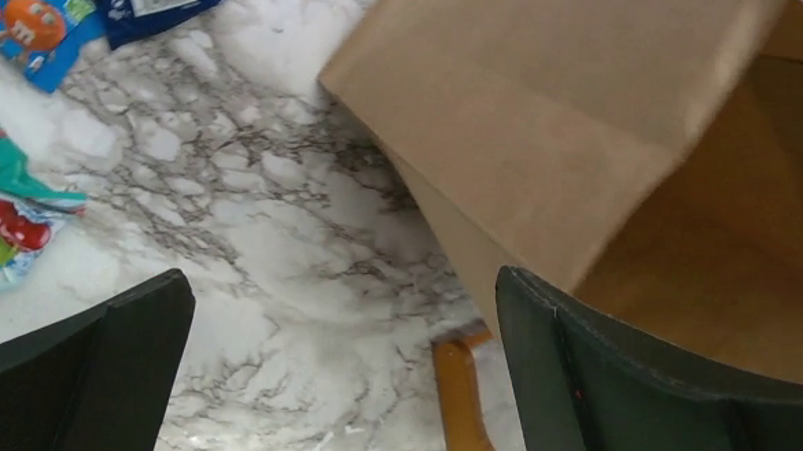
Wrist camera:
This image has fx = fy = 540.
> Does a forward translation of 1.4 in leave the gripper's fingertips short of the point level with the bag at (588, 125)? (Y/N)
Y
> Which way does the bag at (588, 125) need to move, left or right, to be horizontally centred in the photo?
left
